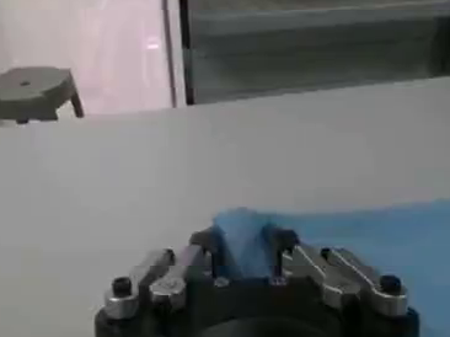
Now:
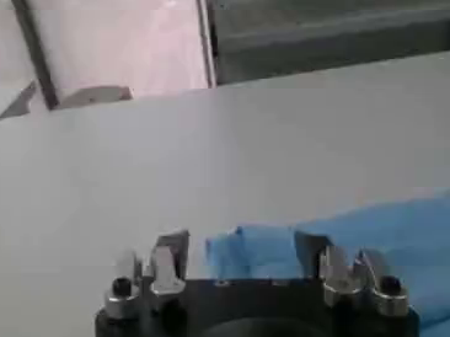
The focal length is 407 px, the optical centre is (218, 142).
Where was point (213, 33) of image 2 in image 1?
[185, 14]
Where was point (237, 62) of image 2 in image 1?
[211, 46]
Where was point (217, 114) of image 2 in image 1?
[216, 163]
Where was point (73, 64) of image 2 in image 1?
[3, 39]
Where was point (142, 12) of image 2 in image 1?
out of view
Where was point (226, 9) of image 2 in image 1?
out of view
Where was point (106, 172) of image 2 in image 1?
out of view
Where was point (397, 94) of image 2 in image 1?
out of view
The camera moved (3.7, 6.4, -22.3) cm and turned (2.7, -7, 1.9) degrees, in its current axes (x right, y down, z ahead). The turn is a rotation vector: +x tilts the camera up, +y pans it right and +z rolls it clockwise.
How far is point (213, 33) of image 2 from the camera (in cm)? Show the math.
Same point in image 1: (185, 14)
Lens distortion: small
With the camera's turn undone = (185, 14) rotated by (-2.7, 7, -1.9) degrees = (231, 35)
Disparity in x = 231 - 213 = 18 px
Pixels from centre = 231 - 218 = 13 px
Depth = (focal length · move right - pixels from centre · move ahead) / disparity = (407 · 3.7 - 13 · (-22.3)) / 18 = (1505.9 - (-289.9)) / 18 = 1795.8 / 18 = 99.8 cm
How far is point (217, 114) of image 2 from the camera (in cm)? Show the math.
Same point in image 1: (216, 163)
Lens distortion: small
With the camera's turn undone = (216, 163) rotated by (-2.7, 7, -1.9) degrees = (267, 182)
Disparity in y = 182 - 114 = 68 px
Pixels from centre = 182 - 142 = 40 px
Depth = (focal length · move down - pixels from centre · move ahead) / disparity = (407 · 6.4 - 40 · (-22.3)) / 68 = (2604.8 - (-892)) / 68 = 3496.8 / 68 = 51.4 cm
